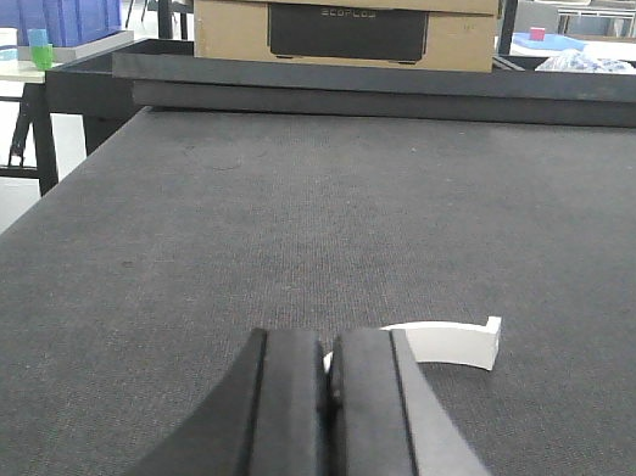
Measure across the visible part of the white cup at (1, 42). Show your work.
True span: about 8.6 cm
Edges: (1, 28), (1, 68)
Span in pixels = 68 - 28 = 40 px
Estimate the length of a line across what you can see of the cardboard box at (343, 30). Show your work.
True span: about 8.3 cm
Edges: (342, 65), (345, 8)
Span in pixels = sqrt((345 - 342)^2 + (65 - 8)^2) = 57 px
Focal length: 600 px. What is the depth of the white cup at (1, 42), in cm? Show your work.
Distance = focal length * true span / span in pixels = 600 * 8.6 / 40 = 129.0 cm
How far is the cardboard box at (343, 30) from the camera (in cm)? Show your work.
Distance = focal length * true span / span in pixels = 600 * 8.3 / 57 = 87.4 cm
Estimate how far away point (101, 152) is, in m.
0.734
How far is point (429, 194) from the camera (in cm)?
64.1
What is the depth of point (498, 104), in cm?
93.4
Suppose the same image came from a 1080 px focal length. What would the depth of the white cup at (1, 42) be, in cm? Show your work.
Distance = focal length * true span / span in pixels = 1080 * 8.6 / 40 = 232.2 cm
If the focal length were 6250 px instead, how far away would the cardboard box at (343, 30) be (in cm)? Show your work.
Distance = focal length * true span / span in pixels = 6250 * 8.3 / 57 = 910.1 cm
